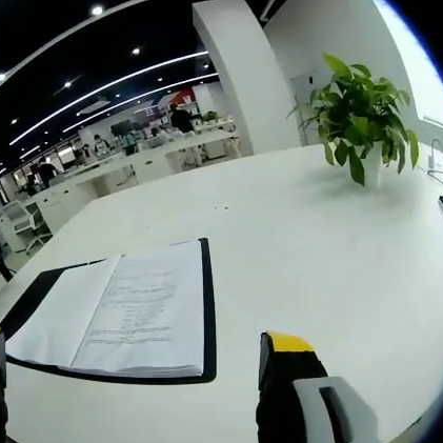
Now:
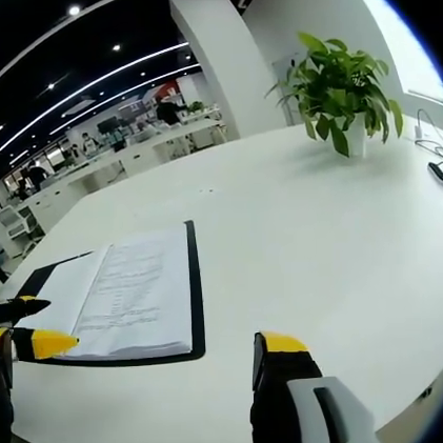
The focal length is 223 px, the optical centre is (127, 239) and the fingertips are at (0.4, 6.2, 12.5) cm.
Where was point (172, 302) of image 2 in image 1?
[185, 323]
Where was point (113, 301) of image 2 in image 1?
[124, 316]
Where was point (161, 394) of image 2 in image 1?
[170, 413]
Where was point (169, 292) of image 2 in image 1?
[183, 312]
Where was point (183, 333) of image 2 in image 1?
[195, 356]
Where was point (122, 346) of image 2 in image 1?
[133, 365]
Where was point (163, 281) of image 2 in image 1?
[177, 300]
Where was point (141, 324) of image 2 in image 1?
[153, 343]
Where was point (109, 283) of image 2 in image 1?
[121, 297]
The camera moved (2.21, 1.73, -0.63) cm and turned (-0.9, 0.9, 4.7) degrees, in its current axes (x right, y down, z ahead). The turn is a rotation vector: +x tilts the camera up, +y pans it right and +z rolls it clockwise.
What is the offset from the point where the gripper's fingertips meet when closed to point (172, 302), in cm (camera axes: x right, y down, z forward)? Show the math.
Same point in image 1: (185, 323)
Lens distortion: too large to triangulate
Estimated depth ≈ 28.8 cm
Right of the camera ≈ 6.0 cm
Down from the camera ≈ 8.5 cm
Offset = (right, down, depth) − fingertips = (6.0, 8.5, 28.8) − (0.4, 6.2, 12.5) = (5.6, 2.3, 16.3) cm
Is that point where the fingertips would close? no
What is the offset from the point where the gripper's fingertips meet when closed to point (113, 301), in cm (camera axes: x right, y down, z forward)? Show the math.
Same point in image 1: (124, 316)
Lens distortion: small
Corrected for the turn = (124, 316) rotated by (0.9, -0.9, -4.7) degrees = (127, 312)
Parallax in x = 127 − 113 = 14 px
Pixels from centre = 127 − 127 = 0 px
Depth = (focal length × move right − pixels from centre × move ahead) / parallax = (223 × 2.21 − 0 × (-0.63)) / 14 = (492.83 − 0) / 14 = 492.83 / 14 = 35.2 cm
Right of the camera ≈ -2.4 cm
Down from the camera ≈ 10.1 cm
Offset = (right, down, depth) − fingertips = (-2.4, 10.1, 35.2) − (0.4, 6.2, 12.5) = (-2.8, 3.9, 22.7) cm
Is that point where the fingertips would close? no
